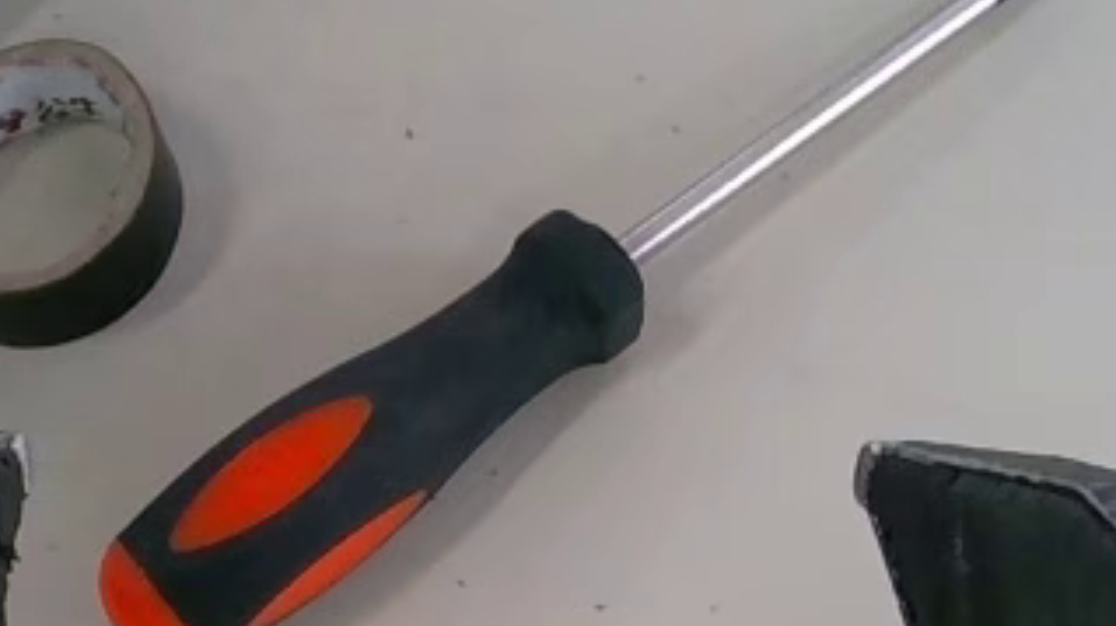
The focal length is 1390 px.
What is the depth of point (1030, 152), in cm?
22.8
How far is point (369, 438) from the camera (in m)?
0.192
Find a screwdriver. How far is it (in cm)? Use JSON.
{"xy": [299, 498], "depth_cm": 18.8}
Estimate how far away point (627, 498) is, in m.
0.212
